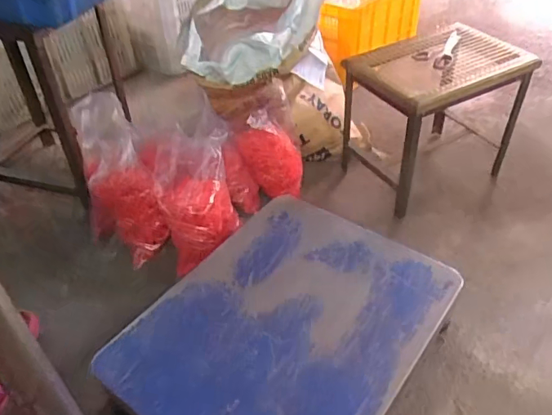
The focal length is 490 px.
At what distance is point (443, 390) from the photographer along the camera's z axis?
80.3 centimetres

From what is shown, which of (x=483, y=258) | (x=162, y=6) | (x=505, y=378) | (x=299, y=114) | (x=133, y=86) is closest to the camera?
(x=505, y=378)

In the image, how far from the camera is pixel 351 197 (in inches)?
47.92

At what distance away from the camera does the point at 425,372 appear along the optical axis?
2.710 ft

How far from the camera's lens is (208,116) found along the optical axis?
930 mm

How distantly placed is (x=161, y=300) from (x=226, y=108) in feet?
1.646

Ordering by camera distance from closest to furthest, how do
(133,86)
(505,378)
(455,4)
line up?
(505,378)
(133,86)
(455,4)

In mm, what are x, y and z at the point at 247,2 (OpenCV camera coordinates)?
(-65, -473, 1125)

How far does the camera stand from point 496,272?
0.994 metres

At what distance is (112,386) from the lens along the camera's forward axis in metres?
0.684

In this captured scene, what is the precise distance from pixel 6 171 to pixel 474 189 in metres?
1.160

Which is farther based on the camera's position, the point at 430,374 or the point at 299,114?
the point at 299,114

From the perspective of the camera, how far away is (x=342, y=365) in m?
0.725

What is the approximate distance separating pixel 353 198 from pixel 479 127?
0.490 meters

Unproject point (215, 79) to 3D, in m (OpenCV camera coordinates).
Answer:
(-0.130, -0.272, 1.040)

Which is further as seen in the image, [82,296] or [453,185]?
[453,185]

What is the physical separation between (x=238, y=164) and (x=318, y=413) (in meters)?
0.567

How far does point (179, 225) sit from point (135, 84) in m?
0.844

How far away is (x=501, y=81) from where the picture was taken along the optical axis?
993mm

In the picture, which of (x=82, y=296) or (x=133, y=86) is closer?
(x=82, y=296)

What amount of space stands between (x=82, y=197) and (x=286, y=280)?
0.569 m

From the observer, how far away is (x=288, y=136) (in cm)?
111.3

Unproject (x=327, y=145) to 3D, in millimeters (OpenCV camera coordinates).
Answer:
(131, -161, 1257)
